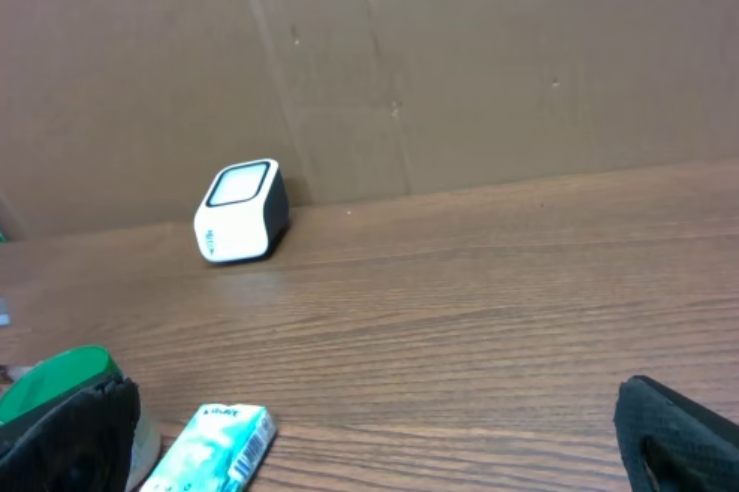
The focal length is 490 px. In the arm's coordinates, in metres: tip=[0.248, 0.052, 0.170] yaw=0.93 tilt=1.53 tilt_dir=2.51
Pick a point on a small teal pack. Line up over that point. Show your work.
Small teal pack: at (216, 453)
Going straight down, the gripper lands: below the picture
Offset right in the picture ≈ -0.144 m
Offset up in the picture ≈ 0.130 m
Picture right, in the arm's axes = (cos(yaw), sin(yaw)) = (cos(0.93), sin(0.93)) = (0.598, 0.802)
Picture up, in the arm's axes = (-sin(yaw), cos(yaw)) = (-0.802, 0.598)
Move = offset right × picture right + offset up × picture up = -0.144 × (0.598, 0.802) + 0.130 × (-0.802, 0.598) = (-0.190, -0.038) m
Target = tip + move = (0.248, 0.052) + (-0.190, -0.038) = (0.058, 0.014) m
Distance to move = √((-0.190)² + (-0.038)²) = 0.194 m
Lined up before moving (within 0.02 m)? 0.194 ≥ 0.02, so no
